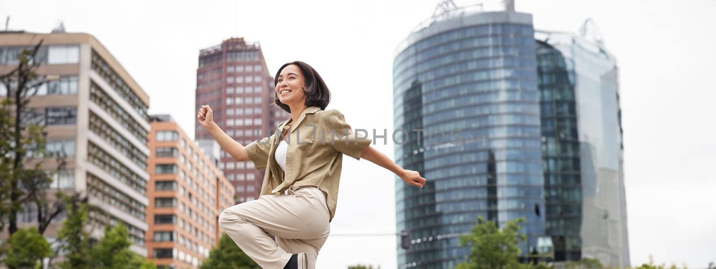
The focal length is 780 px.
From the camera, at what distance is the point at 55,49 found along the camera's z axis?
6388cm

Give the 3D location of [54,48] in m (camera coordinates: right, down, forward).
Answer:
(-24.72, -7.01, 63.84)

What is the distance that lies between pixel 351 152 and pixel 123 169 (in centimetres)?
7677

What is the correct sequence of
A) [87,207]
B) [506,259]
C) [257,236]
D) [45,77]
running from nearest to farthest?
[257,236] < [87,207] < [506,259] < [45,77]

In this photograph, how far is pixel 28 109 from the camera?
194ft

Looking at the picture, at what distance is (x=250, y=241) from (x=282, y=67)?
1.17 metres

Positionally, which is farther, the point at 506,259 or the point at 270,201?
the point at 506,259

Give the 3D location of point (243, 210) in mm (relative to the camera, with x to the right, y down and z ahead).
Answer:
(-650, 432, 4461)

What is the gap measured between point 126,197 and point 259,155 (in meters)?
76.8

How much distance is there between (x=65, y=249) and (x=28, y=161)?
16.1ft

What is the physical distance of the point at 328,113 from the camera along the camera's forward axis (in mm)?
4684

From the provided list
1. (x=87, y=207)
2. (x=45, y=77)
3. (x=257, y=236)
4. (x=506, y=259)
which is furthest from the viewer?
(x=45, y=77)

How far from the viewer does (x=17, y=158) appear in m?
33.6

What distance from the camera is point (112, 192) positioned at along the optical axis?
73.2m

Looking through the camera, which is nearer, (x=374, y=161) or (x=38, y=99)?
(x=374, y=161)

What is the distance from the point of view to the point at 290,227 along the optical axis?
450 cm

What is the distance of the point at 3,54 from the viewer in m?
61.5

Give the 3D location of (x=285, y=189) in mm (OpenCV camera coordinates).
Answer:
(-424, 322, 4605)

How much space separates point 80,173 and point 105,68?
1230cm

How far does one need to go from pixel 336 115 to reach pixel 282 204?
62 cm

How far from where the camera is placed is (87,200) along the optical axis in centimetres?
4841

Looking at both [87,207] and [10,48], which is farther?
[10,48]

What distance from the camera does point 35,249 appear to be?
33.0 metres
